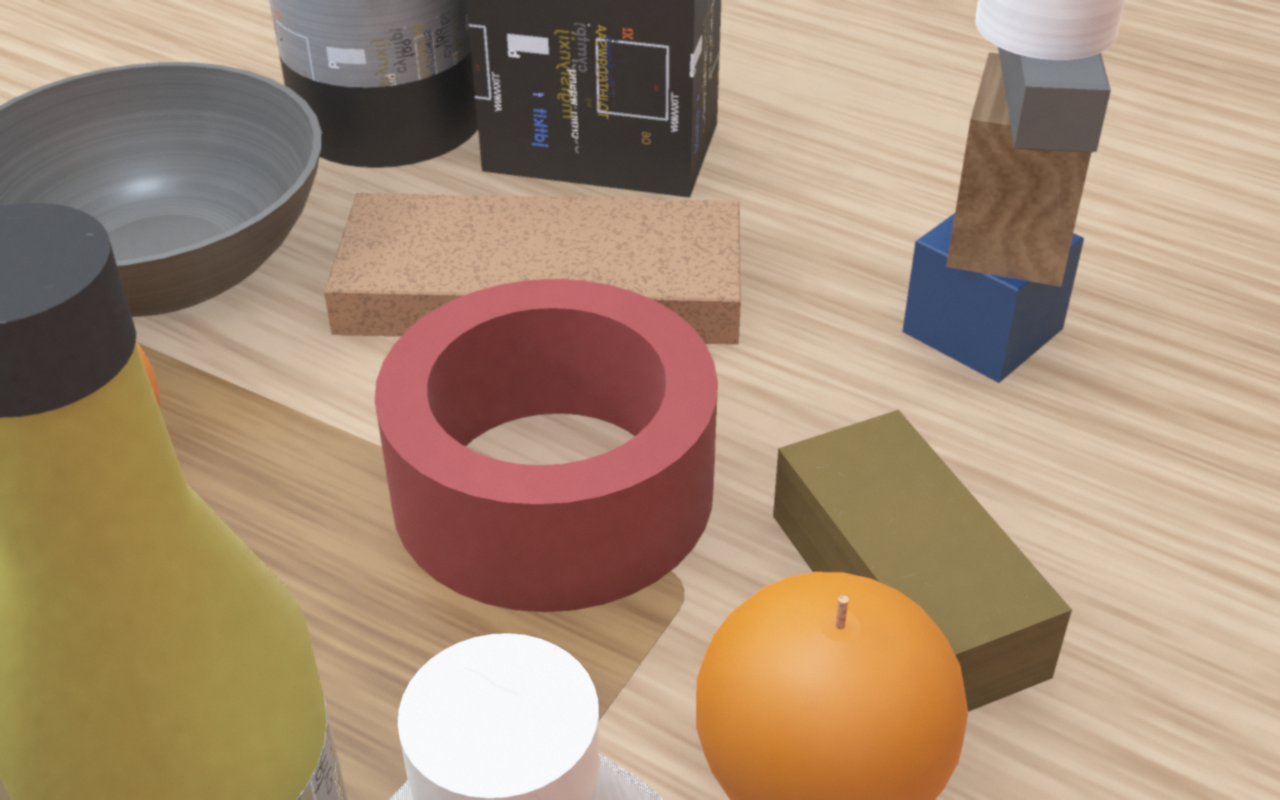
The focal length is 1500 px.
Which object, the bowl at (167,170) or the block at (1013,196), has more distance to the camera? The bowl.
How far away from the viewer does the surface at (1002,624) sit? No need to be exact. 424 millimeters.
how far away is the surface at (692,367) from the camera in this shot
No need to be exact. 482 millimeters.
